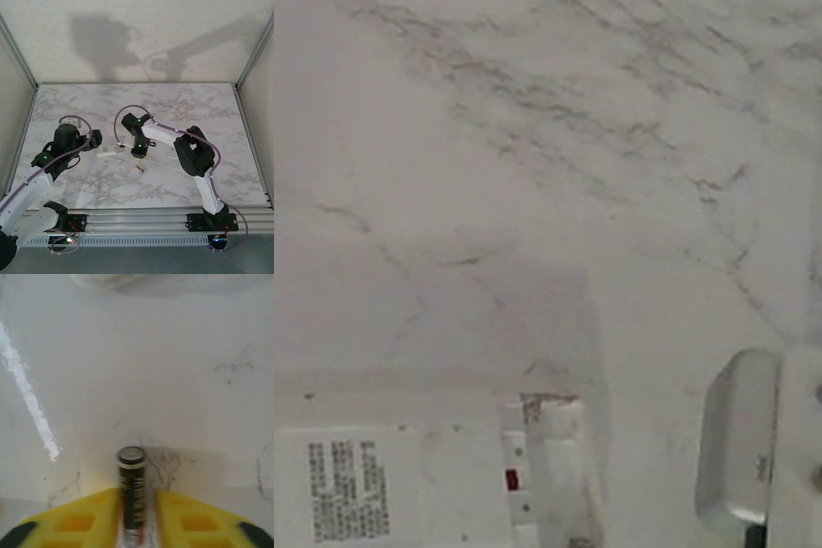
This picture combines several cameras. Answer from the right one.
checking depth order, the spot at pixel (783,197) or the white remote @ (370,494) nearer the camera? Reply in plain English.
Going with the white remote @ (370,494).
Which is at less depth: the spot at pixel (738,41) or the spot at pixel (464,88)? Reply in plain English.
It's the spot at pixel (464,88).
Along the viewing direction, how far away is the spot at pixel (591,165)? Reply in plain English.
About 354 millimeters.
which is deeper the spot at pixel (626,195) or the spot at pixel (805,402)
Reply in plain English.
I think the spot at pixel (626,195).
Does the spot at pixel (499,192) lie beyond 200 millimeters of the camera?
yes
how far the spot at pixel (591,165) from the white remote @ (370,494)
Reply in plain English.
I get 149 millimeters.
